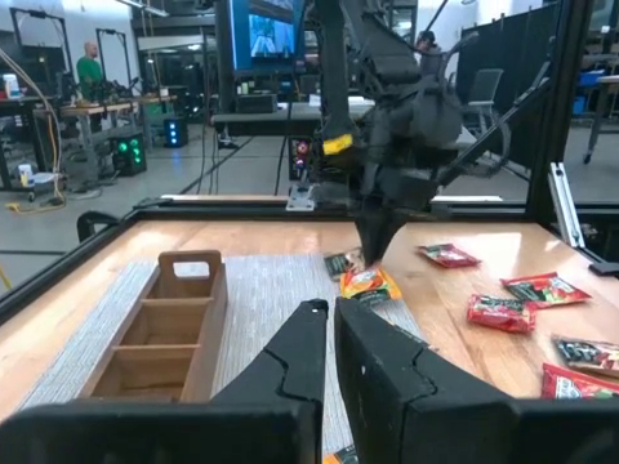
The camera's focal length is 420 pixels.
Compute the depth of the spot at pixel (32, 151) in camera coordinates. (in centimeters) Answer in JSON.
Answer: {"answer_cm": 400.8}
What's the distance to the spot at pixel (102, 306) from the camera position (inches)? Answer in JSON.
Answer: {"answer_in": 18.7}
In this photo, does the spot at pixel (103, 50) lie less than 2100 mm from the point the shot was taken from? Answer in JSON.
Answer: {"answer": false}
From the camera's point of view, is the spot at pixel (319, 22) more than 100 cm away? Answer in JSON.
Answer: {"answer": false}
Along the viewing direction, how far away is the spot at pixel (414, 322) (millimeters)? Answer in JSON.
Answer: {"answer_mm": 448}
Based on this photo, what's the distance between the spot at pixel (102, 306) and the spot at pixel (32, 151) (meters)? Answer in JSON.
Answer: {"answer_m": 4.435}
